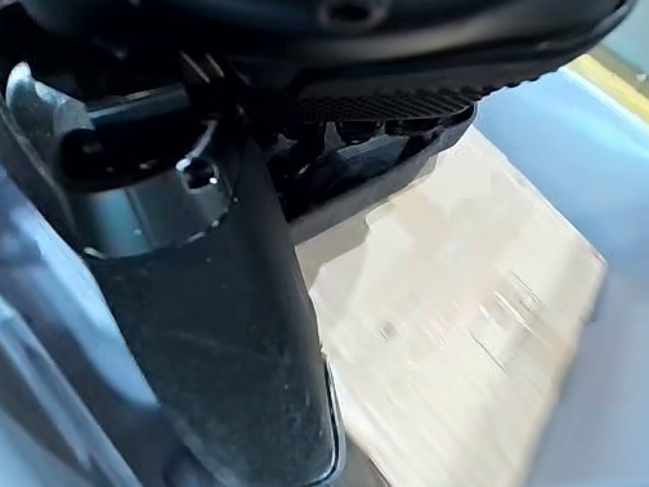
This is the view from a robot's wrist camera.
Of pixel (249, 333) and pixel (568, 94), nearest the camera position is pixel (249, 333).
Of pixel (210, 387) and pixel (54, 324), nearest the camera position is pixel (210, 387).
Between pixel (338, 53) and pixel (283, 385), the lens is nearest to pixel (338, 53).
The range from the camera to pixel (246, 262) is 60 mm.
